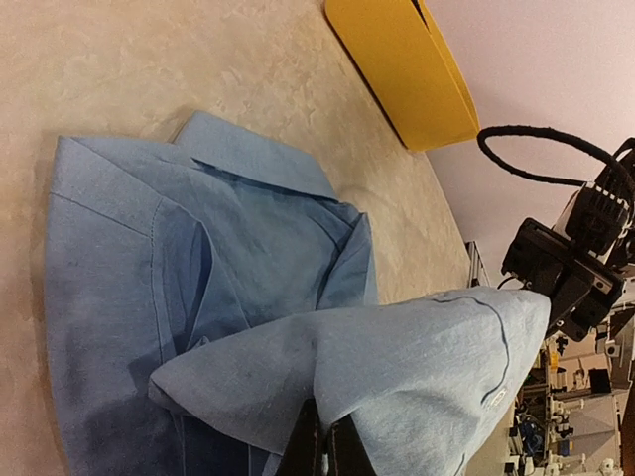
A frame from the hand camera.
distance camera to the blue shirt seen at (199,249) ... 18.1 cm
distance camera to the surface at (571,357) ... 330.7 cm
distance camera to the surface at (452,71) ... 57.6 cm
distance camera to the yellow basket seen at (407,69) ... 43.3 cm
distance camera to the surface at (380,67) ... 44.7 cm
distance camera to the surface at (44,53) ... 13.2 cm
